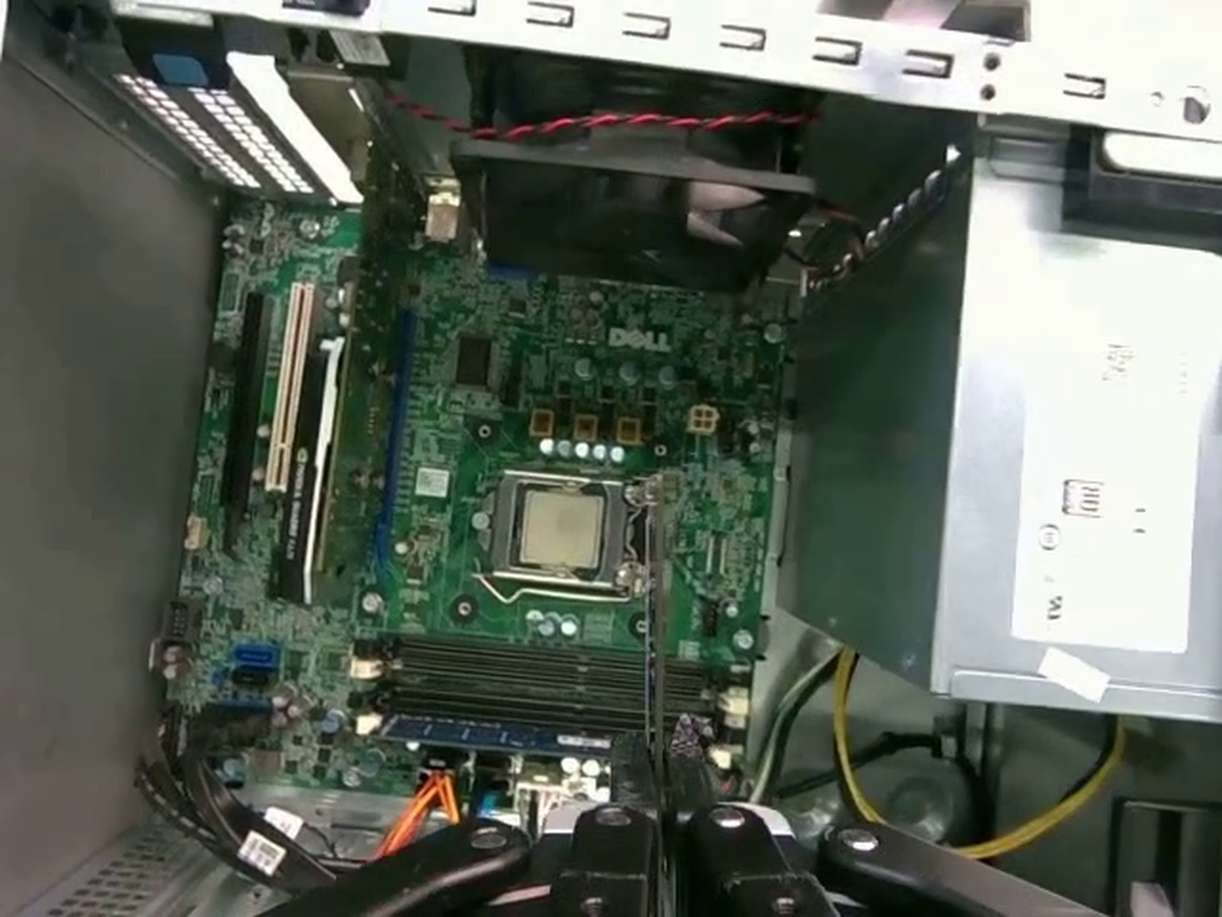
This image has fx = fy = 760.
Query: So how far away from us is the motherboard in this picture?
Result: about 32.2 centimeters
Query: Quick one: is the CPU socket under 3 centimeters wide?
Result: no
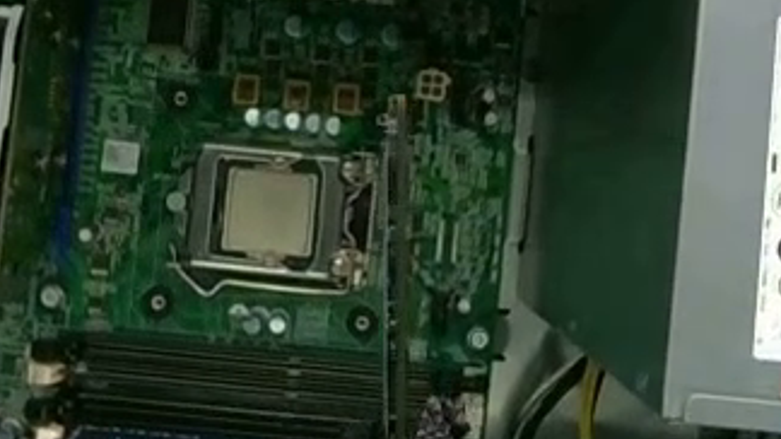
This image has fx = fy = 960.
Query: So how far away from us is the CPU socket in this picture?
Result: about 34.7 centimeters
